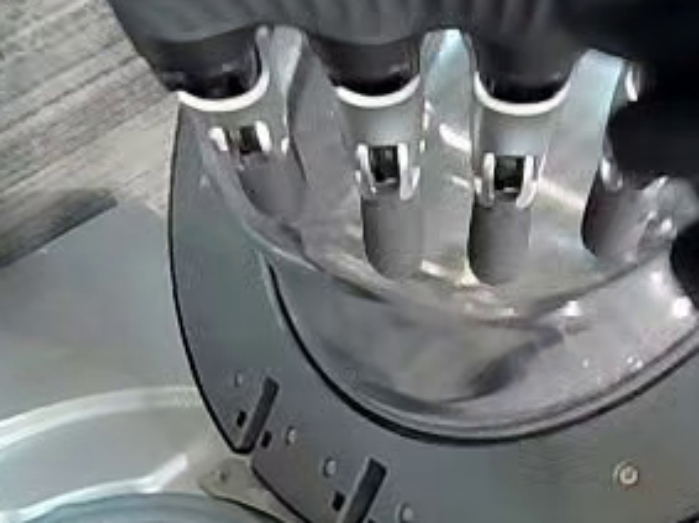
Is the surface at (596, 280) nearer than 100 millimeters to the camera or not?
no
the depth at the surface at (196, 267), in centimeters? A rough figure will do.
46 centimeters, roughly.
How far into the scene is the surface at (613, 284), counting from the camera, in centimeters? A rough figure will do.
The depth is 29 centimeters.
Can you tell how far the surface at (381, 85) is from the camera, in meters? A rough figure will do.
Roughly 0.14 meters from the viewpoint.
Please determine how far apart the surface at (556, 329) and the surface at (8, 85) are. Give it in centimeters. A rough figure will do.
Roughly 48 centimeters.
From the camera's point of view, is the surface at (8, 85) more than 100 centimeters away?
no
